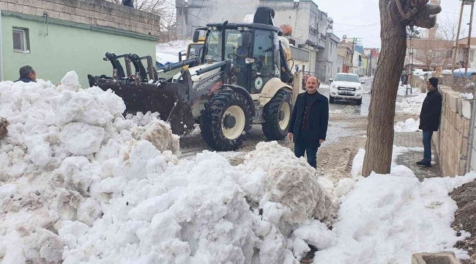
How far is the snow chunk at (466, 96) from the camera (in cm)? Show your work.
Edges: (459, 95), (473, 95)
Physical size ≈ 19.1 cm
Apparent size = 473 − 459 = 14 px
Focal length ≈ 440 px
Depth = focal length × physical size / apparent size = 440 × 19.1 / 14 = 600.3 cm
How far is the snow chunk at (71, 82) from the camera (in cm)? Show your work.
Edges: (59, 86), (81, 86)
Physical size ≈ 26.5 cm
Apparent size = 81 − 59 = 22 px
Depth = focal length × physical size / apparent size = 440 × 26.5 / 22 = 530.0 cm
